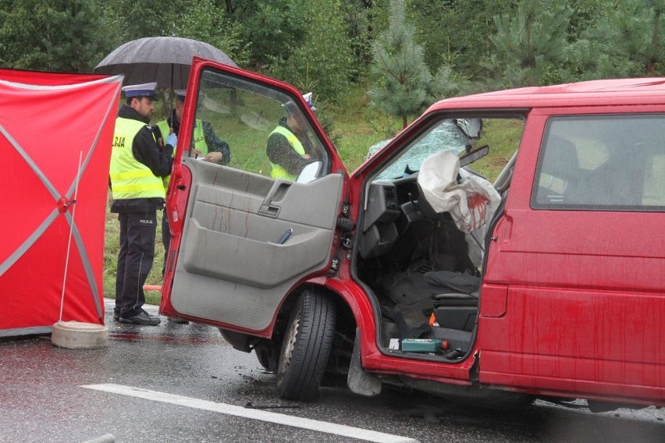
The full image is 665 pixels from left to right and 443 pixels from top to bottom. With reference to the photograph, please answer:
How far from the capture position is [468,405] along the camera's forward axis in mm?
10795

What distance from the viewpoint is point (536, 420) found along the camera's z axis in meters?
10.2

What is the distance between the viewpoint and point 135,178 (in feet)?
49.4

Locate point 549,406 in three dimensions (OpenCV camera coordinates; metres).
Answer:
(1.34, 1.15, 11.11)

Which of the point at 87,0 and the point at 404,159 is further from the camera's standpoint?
the point at 87,0

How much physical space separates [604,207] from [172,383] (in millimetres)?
3660

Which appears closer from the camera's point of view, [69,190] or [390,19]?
[69,190]

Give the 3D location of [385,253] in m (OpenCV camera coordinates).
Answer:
(0.32, 0.20, 10.84)

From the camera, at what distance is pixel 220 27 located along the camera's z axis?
54118 millimetres

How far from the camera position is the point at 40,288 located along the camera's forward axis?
13225mm

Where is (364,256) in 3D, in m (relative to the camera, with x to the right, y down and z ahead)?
(0.18, 0.21, 10.41)

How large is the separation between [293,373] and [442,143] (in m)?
1.75

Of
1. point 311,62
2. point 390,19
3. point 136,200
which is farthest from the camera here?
point 311,62

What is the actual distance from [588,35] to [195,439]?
15.7 meters

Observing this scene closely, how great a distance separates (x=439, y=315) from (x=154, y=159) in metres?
5.62

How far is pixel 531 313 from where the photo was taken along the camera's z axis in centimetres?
851

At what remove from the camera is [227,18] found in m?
65.2

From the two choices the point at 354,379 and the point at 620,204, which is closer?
the point at 620,204

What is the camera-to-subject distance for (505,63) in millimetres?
26907

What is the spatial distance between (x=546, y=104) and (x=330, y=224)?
1786 millimetres

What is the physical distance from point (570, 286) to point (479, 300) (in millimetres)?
649

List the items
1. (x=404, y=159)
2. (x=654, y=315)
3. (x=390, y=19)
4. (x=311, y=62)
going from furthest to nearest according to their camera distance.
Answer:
(x=311, y=62)
(x=390, y=19)
(x=404, y=159)
(x=654, y=315)

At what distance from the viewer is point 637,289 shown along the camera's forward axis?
8.00m
